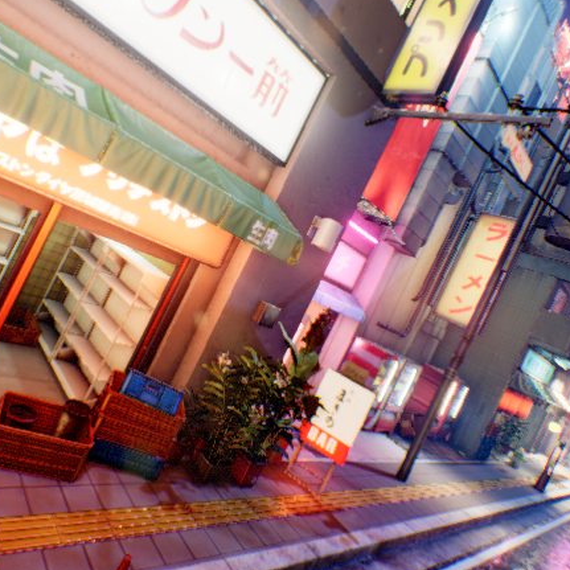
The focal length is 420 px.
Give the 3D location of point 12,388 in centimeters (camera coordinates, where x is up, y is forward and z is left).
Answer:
(-126, 505, 338)

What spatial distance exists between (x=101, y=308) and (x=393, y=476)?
6.77 m

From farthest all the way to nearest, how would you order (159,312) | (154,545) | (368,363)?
(368,363), (159,312), (154,545)

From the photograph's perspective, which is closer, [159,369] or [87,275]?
[159,369]

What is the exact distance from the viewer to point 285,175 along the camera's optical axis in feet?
18.1

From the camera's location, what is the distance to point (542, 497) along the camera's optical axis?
14.8 m

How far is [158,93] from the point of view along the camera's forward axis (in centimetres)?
441

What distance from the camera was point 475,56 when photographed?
34.5 feet

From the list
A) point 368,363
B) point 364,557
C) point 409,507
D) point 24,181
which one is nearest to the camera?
point 24,181

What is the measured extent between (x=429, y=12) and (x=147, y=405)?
6.51 metres

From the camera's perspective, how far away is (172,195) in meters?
3.64

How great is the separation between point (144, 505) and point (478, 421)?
45.1 ft

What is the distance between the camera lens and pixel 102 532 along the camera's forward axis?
3.84m

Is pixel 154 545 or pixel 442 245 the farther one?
pixel 442 245

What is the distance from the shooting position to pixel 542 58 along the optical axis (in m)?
12.9

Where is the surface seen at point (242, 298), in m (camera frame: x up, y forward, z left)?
(-0.15, 5.70, 0.59)

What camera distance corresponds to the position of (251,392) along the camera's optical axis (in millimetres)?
5926

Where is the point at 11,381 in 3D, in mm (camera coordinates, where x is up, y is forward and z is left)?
(-1210, 5156, 3474)

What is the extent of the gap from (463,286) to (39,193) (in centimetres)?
1187

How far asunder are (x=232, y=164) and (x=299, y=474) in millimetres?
4953

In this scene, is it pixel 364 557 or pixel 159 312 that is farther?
pixel 364 557

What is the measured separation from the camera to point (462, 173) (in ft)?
37.6

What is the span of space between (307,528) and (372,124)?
5.47 meters
